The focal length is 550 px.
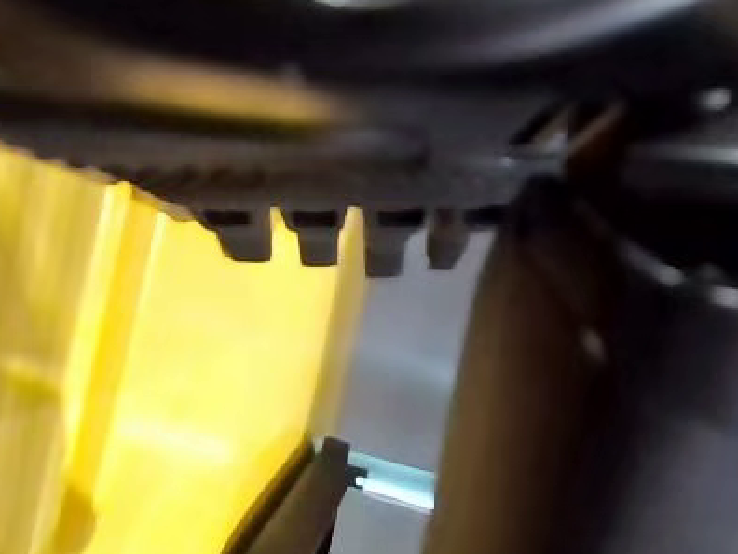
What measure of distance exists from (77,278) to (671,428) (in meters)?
0.107

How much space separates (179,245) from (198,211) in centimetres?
3.9

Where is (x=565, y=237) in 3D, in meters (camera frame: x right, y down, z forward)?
(0.020, -0.004, 0.056)

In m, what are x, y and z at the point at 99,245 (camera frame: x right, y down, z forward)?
(-0.054, -0.006, 0.111)

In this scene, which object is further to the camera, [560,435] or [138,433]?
[138,433]

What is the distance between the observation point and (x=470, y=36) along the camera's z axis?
4.8 cm

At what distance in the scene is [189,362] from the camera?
15.3 cm

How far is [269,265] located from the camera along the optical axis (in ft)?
0.670

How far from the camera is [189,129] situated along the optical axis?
5.6 centimetres

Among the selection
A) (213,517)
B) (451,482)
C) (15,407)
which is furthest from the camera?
(213,517)

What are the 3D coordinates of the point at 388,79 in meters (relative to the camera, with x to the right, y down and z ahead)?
(0.002, -0.018, 0.051)

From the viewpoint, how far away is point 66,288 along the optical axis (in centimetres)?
11.1

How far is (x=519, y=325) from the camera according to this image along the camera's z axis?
6.0cm

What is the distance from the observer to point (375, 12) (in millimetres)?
47

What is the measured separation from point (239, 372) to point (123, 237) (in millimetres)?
94

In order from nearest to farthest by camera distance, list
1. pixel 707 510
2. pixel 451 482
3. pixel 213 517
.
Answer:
pixel 707 510 < pixel 451 482 < pixel 213 517

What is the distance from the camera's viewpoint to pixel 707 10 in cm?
4.7

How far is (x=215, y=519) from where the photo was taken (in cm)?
21.3

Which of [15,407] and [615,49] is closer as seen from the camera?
[615,49]

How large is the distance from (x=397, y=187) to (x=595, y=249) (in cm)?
2.7

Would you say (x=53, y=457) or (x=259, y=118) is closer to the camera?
(x=259, y=118)

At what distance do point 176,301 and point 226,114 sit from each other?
93 millimetres
